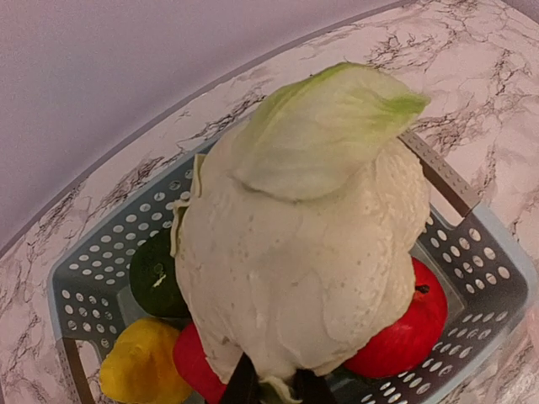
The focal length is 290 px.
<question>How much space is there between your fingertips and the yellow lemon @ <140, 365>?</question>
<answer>12.0 cm.</answer>
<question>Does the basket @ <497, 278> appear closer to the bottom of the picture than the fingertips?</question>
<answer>No.</answer>
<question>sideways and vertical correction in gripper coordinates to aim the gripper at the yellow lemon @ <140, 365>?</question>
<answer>Left: 9.0 cm and down: 7.2 cm.</answer>
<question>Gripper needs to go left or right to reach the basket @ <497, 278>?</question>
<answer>Right.</answer>
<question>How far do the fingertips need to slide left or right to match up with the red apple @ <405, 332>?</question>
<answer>Right: 6.2 cm.</answer>
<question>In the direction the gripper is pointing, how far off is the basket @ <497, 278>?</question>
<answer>4.1 cm.</answer>
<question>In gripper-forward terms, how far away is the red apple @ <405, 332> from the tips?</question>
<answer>2.1 cm.</answer>
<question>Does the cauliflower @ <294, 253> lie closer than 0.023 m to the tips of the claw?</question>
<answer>No.</answer>
